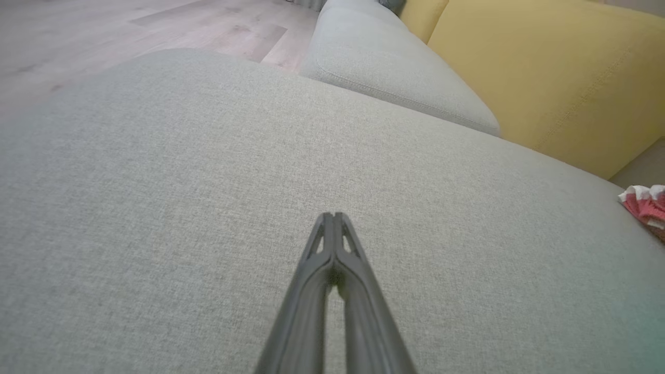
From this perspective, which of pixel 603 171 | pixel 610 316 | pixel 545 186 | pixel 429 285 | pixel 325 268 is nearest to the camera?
pixel 325 268

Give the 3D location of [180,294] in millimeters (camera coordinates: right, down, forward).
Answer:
(-85, 54, 140)

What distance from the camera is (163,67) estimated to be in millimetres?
309

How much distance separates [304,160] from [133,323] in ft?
0.550

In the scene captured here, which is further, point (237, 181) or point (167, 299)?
point (237, 181)

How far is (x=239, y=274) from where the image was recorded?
156 millimetres

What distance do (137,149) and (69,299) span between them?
0.118m

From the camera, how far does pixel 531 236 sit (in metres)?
0.252

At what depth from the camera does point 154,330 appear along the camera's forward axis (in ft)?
0.418

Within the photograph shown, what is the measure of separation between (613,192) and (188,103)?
0.697 m

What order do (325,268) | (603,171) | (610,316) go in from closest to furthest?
(325,268), (610,316), (603,171)

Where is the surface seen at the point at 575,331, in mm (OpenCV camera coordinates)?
(197, 108, 195)

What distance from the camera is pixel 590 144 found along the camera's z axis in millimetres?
594

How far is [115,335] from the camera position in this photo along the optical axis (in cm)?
12.2

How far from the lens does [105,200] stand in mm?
163

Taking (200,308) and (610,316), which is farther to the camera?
(610,316)

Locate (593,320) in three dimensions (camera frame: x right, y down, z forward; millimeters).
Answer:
(226, 105, 206)

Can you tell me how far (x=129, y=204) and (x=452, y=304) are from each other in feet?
0.766

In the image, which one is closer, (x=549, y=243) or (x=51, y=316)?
(x=51, y=316)

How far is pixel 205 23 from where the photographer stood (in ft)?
5.262

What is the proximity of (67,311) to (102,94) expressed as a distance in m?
0.225

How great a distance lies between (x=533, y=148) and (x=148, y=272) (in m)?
0.825

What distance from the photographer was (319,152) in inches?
9.86
